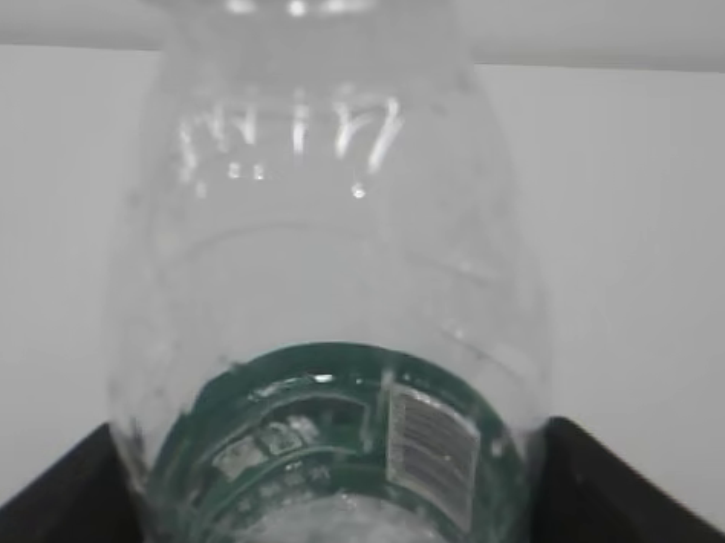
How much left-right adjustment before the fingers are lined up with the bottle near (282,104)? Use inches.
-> left: 0.7 inches
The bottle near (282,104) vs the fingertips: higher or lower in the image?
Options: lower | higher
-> higher
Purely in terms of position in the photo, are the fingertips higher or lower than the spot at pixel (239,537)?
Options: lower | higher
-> higher
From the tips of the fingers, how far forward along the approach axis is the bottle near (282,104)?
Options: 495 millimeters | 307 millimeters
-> 307 millimeters
